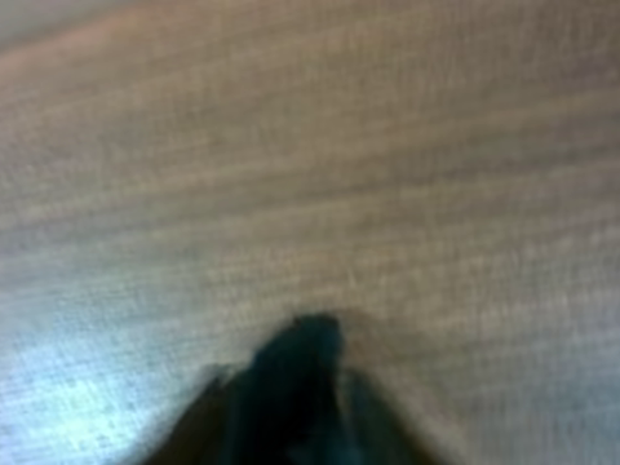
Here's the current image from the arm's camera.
What is the distance between the camera and the spot at pixel (437, 193) in centimeters? Just the number.
13.7
Give the depth of the spot at pixel (154, 120) relative to the camera. Answer in centimeters. Just the number.
16.2
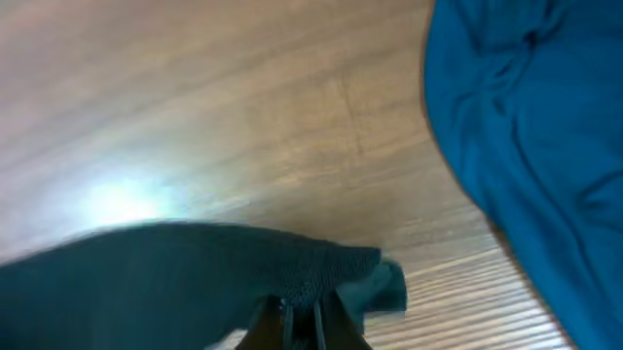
What is the distance between the camera and the spot at pixel (88, 218) in centimeters? Just the number.
38.7
Give the depth of the spot at pixel (589, 316) relative to the camera. Answer in centimeters. Just the number.
26.6
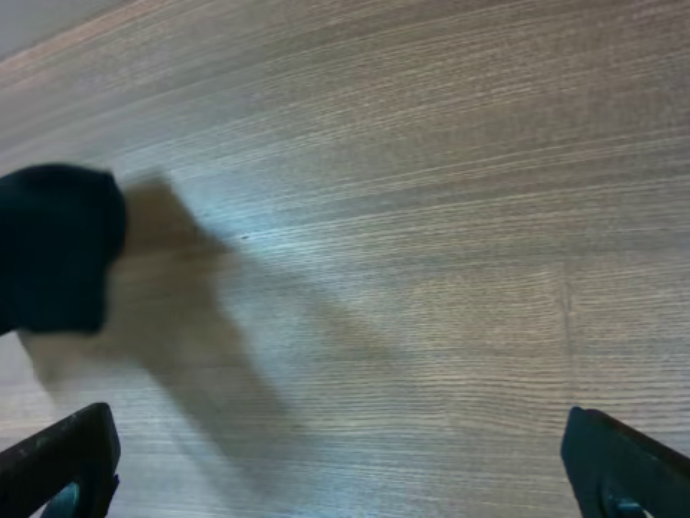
What is the distance between the camera and the spot at pixel (381, 246) in centimeters? Just the number.
32.1
Give the depth of the spot at pixel (199, 285) relative to the camera. Answer in centimeters. Just the number.
37.5
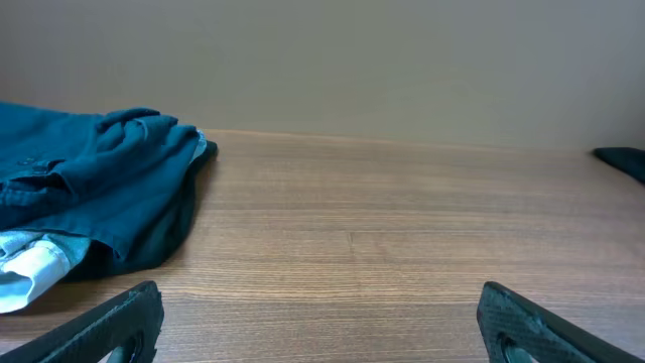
What is the distance between the camera and the spot at pixel (70, 110) in centimeters? Just the number.
57.4
Give the depth of the spot at pixel (365, 168) relative to the camera. Answer in centimeters. Just the number.
53.5
